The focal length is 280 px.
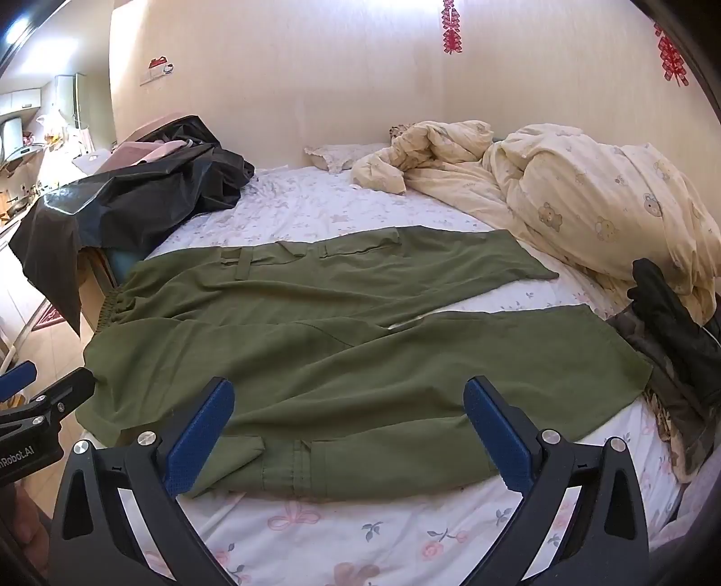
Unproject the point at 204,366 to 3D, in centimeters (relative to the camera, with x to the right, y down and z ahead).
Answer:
(-18.0, 8.1, 30.5)

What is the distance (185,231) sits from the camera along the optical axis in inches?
27.49

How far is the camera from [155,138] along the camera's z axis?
3.160ft

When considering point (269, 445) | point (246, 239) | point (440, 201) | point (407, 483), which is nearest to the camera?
point (407, 483)

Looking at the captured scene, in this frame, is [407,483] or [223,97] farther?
[223,97]

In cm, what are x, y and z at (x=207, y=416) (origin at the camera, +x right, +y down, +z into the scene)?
(-4.8, 3.9, 8.0)

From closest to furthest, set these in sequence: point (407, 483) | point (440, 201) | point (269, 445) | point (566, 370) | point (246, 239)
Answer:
point (407, 483) < point (269, 445) < point (566, 370) < point (246, 239) < point (440, 201)

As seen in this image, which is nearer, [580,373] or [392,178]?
[580,373]

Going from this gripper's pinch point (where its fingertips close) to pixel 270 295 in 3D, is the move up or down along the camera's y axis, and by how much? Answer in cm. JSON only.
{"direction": "up", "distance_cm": 4.7}

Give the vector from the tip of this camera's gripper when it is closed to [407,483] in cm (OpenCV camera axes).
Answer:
(4.8, 11.7, 6.6)

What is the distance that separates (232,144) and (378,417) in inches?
61.33

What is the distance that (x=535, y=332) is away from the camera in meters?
0.337

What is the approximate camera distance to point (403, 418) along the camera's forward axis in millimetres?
254

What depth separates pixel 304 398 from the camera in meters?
0.275

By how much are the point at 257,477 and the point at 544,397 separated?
314 millimetres

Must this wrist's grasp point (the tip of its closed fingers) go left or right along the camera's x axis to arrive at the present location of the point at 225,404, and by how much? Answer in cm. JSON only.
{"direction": "left", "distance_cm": 4.9}

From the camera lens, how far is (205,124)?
1.144 m

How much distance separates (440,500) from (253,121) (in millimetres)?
1665

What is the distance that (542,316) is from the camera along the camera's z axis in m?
0.362

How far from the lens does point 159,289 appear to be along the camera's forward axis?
0.419m

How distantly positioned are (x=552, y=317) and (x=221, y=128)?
64.28 inches

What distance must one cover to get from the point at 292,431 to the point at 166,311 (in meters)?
0.298

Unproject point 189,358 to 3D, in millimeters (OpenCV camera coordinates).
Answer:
(-209, 75, 316)

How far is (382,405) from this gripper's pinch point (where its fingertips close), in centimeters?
15.1

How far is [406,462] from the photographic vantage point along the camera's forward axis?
8.31 inches

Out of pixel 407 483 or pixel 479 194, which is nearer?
pixel 407 483

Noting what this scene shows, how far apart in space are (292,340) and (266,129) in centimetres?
141.3
